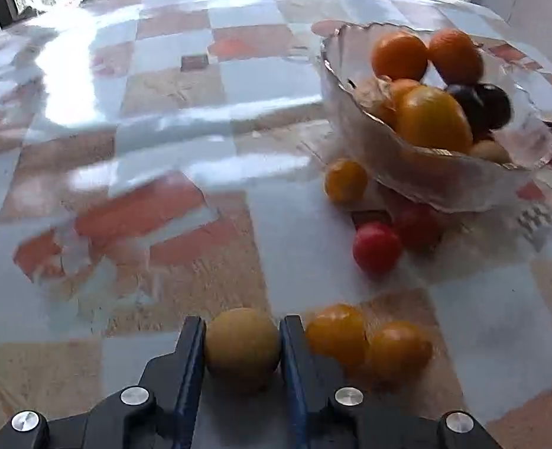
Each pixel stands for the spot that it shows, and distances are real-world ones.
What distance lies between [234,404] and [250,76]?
0.622 feet

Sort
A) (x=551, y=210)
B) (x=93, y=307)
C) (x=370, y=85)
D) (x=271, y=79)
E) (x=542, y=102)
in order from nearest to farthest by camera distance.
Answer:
(x=93, y=307), (x=370, y=85), (x=551, y=210), (x=271, y=79), (x=542, y=102)

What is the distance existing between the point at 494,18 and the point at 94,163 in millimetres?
479

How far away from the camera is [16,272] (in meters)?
0.129

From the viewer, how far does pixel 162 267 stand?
0.449 feet

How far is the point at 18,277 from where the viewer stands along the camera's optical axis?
5.02 inches

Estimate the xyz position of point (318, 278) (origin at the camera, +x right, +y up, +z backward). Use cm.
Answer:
(1.6, -2.0, -13.8)

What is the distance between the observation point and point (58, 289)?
0.127 meters

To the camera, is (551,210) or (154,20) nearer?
(551,210)

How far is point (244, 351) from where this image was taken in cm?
10.0

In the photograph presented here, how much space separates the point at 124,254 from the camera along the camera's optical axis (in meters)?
0.139

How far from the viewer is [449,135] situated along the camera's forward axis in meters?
0.126

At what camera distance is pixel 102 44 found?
0.818 feet

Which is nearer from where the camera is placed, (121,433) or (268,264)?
(121,433)

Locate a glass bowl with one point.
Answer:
(434,179)

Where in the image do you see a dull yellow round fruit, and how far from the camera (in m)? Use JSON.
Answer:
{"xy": [242, 348], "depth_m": 0.101}

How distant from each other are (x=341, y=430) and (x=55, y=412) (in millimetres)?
98

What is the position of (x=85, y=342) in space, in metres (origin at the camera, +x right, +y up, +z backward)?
(-0.069, -0.043, -0.115)

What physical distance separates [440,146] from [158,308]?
12.2 cm
